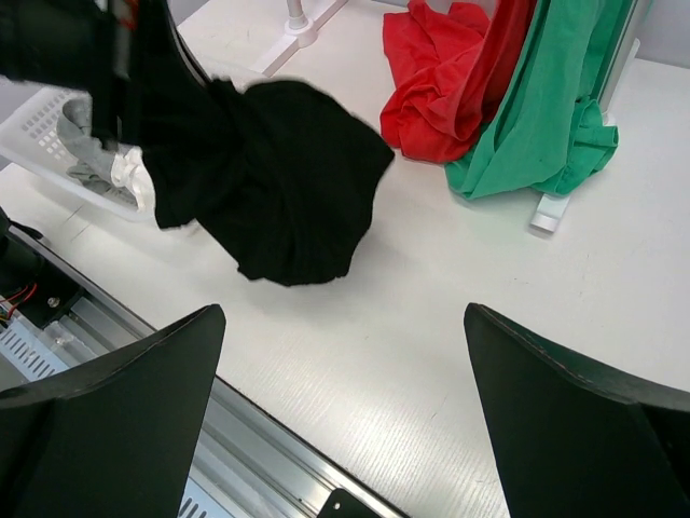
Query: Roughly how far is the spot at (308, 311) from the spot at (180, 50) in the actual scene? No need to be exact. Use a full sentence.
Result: Taking depth into account, the spot at (308, 311) and the spot at (180, 50) are 313 mm apart.
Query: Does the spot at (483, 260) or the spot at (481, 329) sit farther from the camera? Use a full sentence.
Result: Given the spot at (483, 260) and the spot at (481, 329), the farther one from the lens is the spot at (483, 260).
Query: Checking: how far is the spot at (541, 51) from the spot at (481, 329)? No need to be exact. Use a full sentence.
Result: A straight line from the spot at (541, 51) to the spot at (481, 329) would be 311 mm long.
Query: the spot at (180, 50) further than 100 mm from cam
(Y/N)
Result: Y
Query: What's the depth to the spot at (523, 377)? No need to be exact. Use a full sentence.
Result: The depth of the spot at (523, 377) is 102 mm.
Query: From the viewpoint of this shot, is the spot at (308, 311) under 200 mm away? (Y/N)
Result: N
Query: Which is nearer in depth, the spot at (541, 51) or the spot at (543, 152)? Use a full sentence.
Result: In the depth comparison of the spot at (541, 51) and the spot at (543, 152), the closer one is the spot at (541, 51).
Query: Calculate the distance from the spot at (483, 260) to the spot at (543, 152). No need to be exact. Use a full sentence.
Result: The direct distance between the spot at (483, 260) and the spot at (543, 152) works out to 135 mm.
